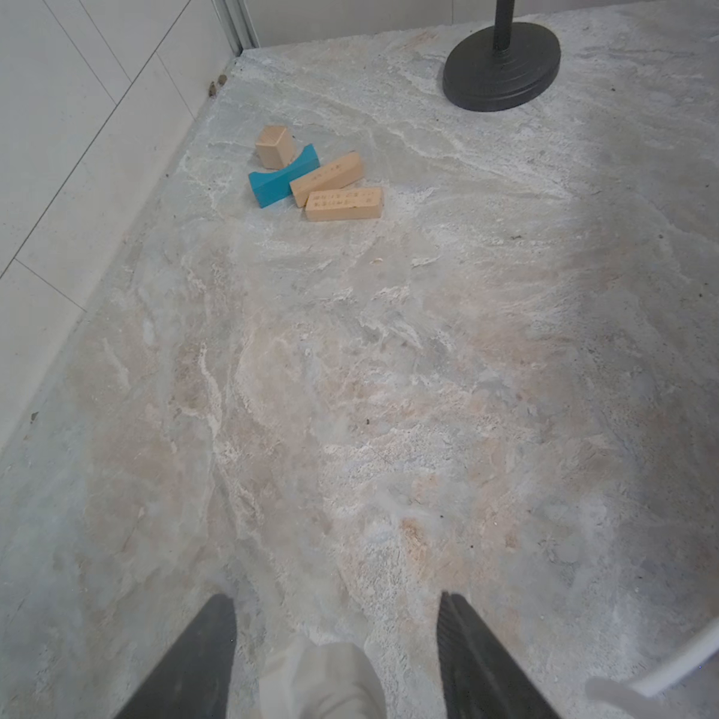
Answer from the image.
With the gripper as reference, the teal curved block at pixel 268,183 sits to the left.
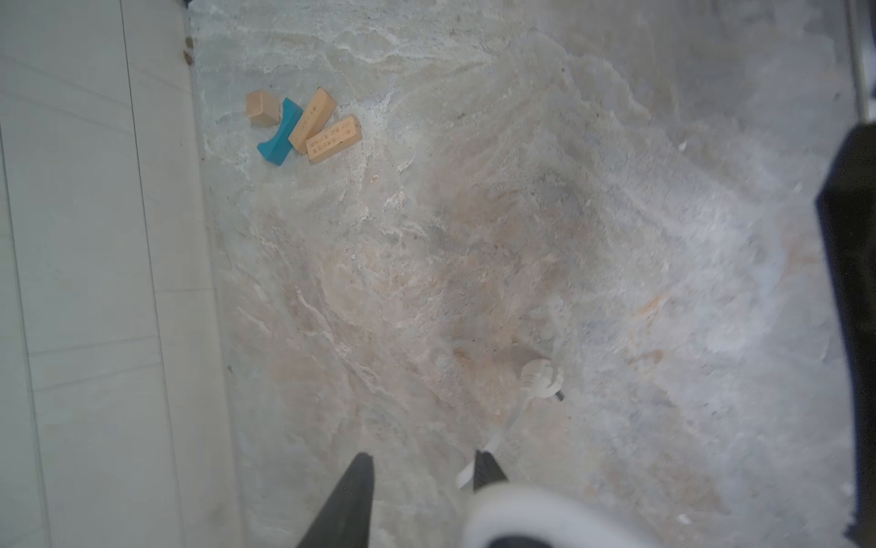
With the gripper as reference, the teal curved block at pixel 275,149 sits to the left.
